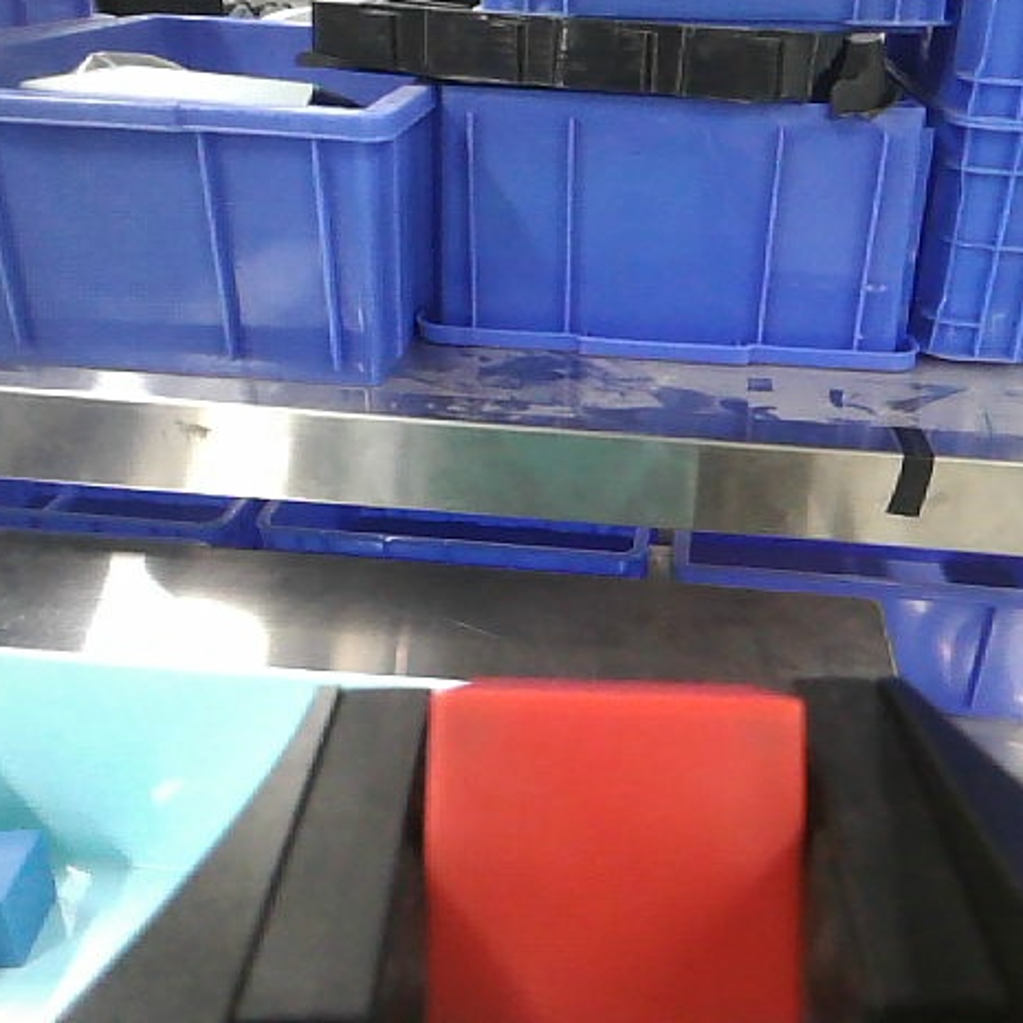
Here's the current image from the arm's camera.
Q: The blue crate at (617, 225) — real length?
A. 18.3 cm
B. 32.2 cm
A: B. 32.2 cm
Q: What's the minimum gripper opening that fits around the blue crate at (617, 225)?
A. 17.0 cm
B. 29.2 cm
A: A. 17.0 cm
Q: Give the depth of the blue crate at (617, 225) relative to the camera.
A. 15.9 cm
B. 73.7 cm
C. 34.2 cm
D. 158.6 cm
A: B. 73.7 cm
